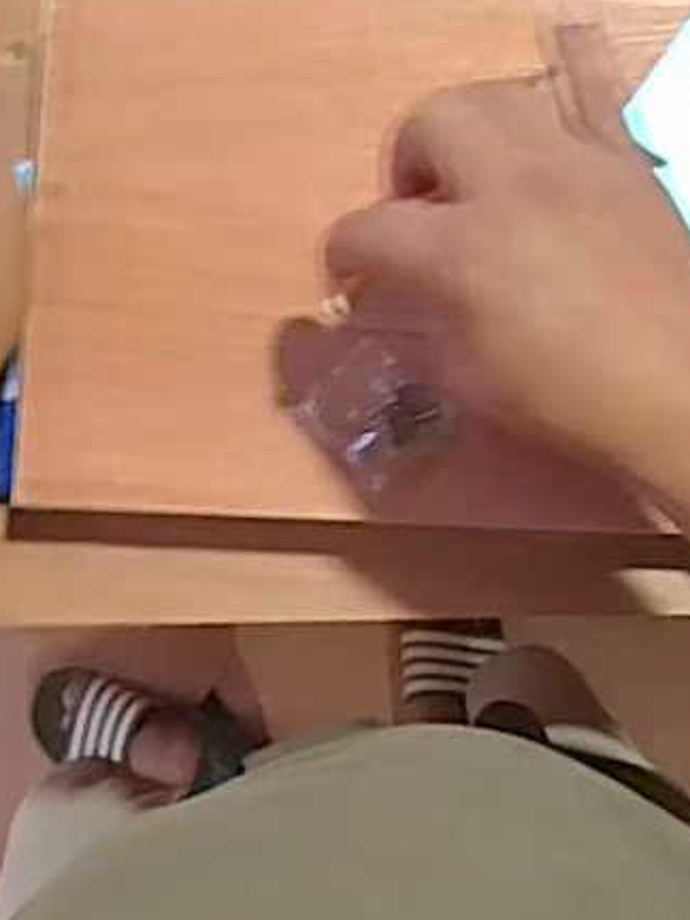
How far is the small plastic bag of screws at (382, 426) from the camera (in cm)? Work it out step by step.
Opposite edges: (343, 352), (432, 451)
Real size: about 4.9 cm
Apparent size = sqrt((432 - 343)^2 + (451 - 352)^2) = 133 px
Focal length: about 1270 px
Distance from the camera = focal length * real size / apparent size = 1270 * 4.9 / 133 = 46.8 cm
